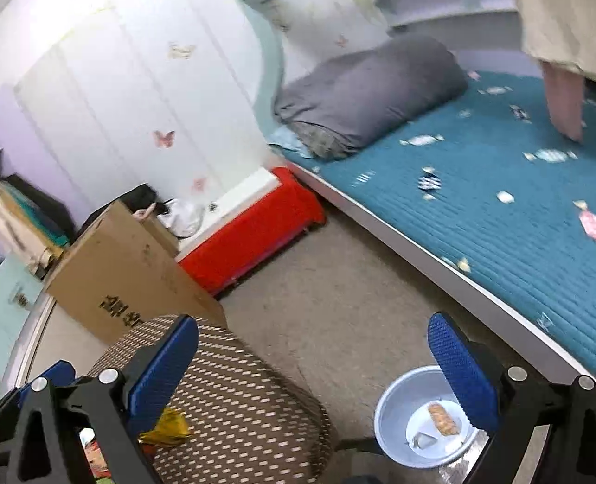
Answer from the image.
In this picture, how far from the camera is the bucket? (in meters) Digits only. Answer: 0.589
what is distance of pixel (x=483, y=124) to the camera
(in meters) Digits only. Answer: 0.835
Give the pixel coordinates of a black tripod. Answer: Can't see any black tripod
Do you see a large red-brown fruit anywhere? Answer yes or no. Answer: No
